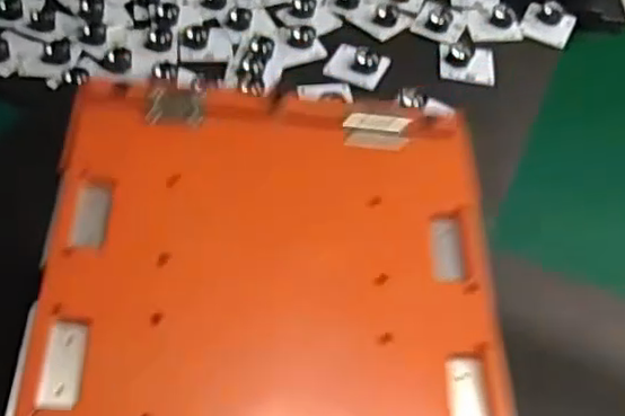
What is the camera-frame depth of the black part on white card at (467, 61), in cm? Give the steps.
Edge pixels: (438, 64), (494, 64)
True size across the view ≈ 5.0 cm
Apparent size = 494 - 438 = 56 px
Focal length ≈ 690 px
Depth = focal length * true size / apparent size = 690 * 5.0 / 56 = 61.6 cm
